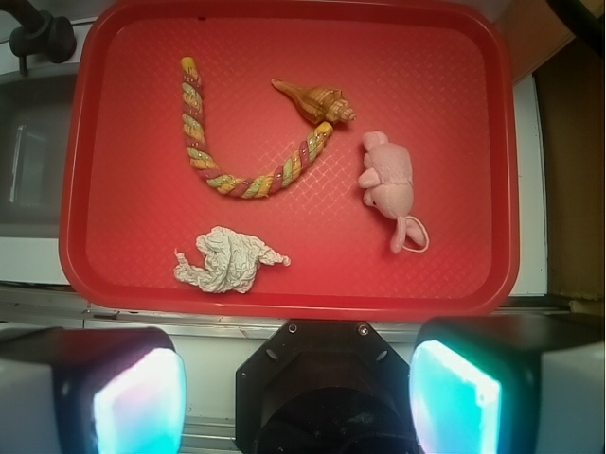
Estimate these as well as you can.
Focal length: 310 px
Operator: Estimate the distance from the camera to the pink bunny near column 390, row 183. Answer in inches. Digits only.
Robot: 10.0
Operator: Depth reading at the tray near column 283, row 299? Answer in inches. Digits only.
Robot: 10.8
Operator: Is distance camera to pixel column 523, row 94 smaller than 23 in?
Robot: Yes.
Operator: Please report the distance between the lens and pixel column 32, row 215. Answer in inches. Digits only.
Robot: 11.9
